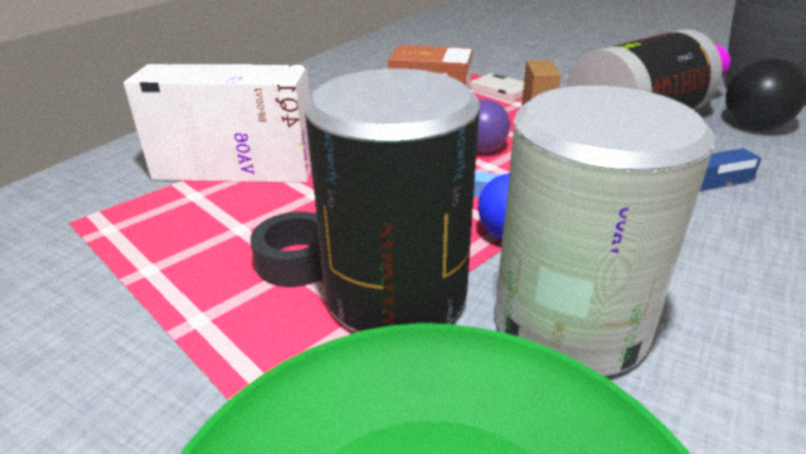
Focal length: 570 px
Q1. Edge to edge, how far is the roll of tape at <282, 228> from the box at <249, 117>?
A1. 6.9 centimeters

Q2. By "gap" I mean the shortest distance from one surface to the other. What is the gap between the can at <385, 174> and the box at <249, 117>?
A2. 10.2 centimeters

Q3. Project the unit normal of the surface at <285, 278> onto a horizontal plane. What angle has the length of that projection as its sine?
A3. 90°

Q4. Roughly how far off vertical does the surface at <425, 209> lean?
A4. 0°

